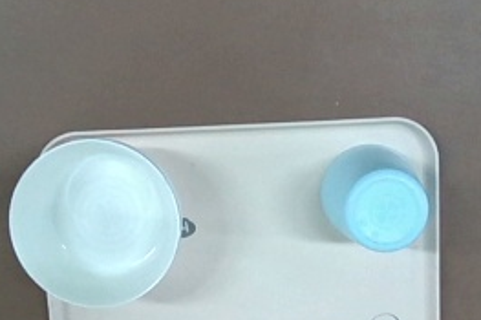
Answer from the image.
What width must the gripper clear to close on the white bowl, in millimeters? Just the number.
119

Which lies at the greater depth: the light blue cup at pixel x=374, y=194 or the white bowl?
white bowl

